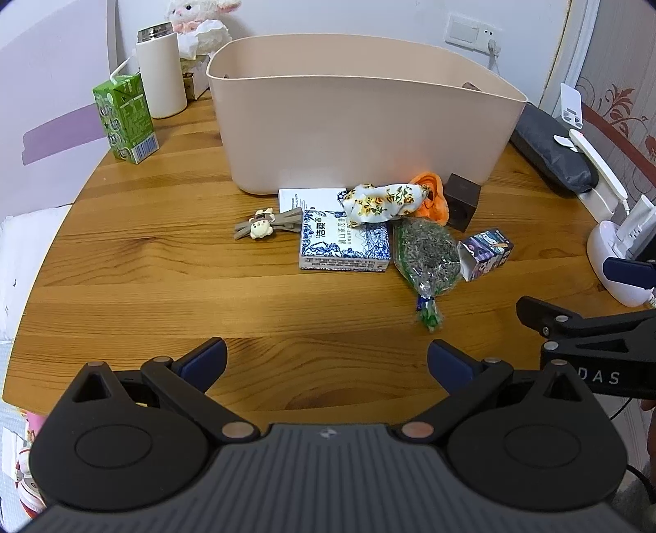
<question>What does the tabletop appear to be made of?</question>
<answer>It appears to be made of wood, with visible grain and knots.</answer>
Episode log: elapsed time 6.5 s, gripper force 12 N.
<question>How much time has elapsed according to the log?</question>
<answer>6.5 s</answer>
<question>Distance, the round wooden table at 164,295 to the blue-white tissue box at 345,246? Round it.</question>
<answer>14 centimetres.</answer>
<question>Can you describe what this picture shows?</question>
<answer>A black gripper is in front of a wooden table holding a large beige bin, a few small boxes and packages, a green carton and a white bottle.</answer>
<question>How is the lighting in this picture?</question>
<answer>Bright and fairly even</answer>
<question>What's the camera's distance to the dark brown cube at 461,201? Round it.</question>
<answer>24 centimetres.</answer>
